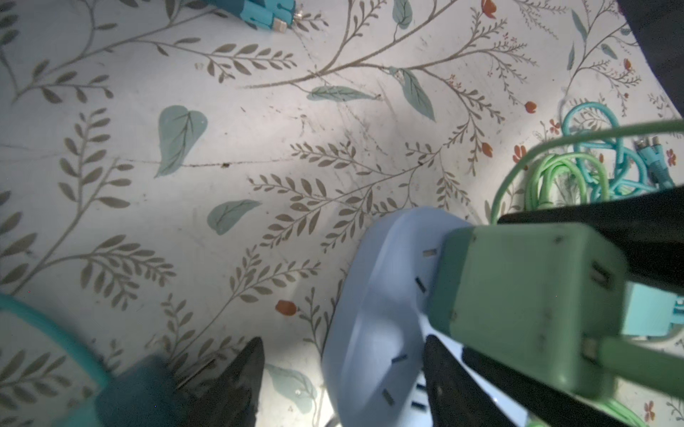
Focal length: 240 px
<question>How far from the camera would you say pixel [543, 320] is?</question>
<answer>approx. 6.0 centimeters</answer>
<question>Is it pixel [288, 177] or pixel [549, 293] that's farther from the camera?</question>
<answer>pixel [288, 177]</answer>
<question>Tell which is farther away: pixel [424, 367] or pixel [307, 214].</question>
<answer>pixel [307, 214]</answer>
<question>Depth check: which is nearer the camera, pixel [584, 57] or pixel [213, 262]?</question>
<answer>pixel [213, 262]</answer>
